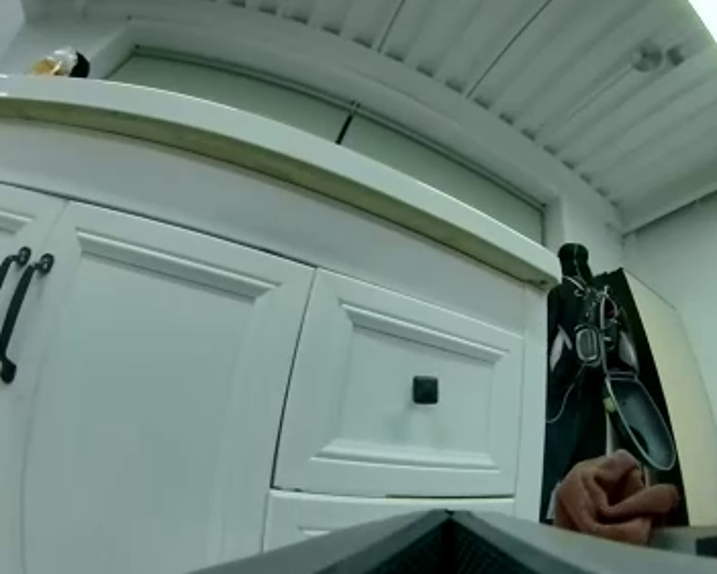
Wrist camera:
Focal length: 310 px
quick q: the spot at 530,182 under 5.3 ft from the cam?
no
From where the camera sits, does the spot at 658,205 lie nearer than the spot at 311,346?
no
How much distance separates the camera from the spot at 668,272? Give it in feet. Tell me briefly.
5.7 ft.
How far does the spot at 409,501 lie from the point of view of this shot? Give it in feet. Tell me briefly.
Around 0.9 ft.
